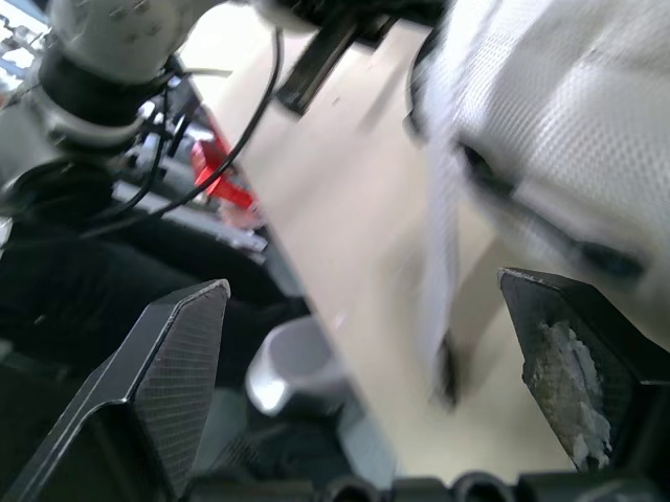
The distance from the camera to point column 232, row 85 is 35 centimeters.
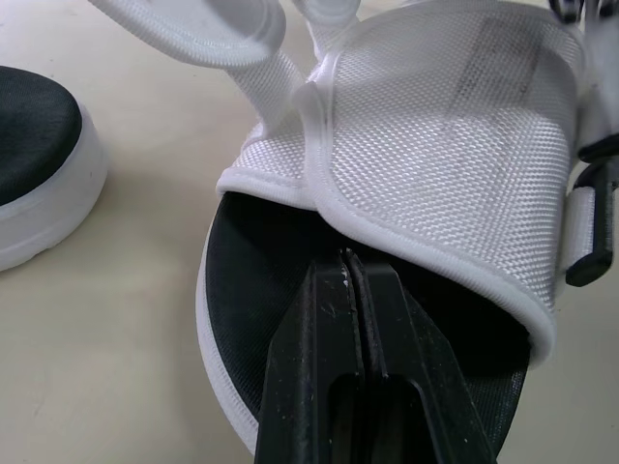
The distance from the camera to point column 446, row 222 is 9 centimeters.
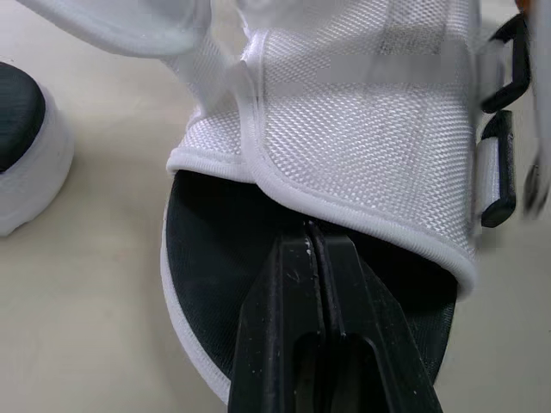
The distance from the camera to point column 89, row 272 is 12 centimeters.
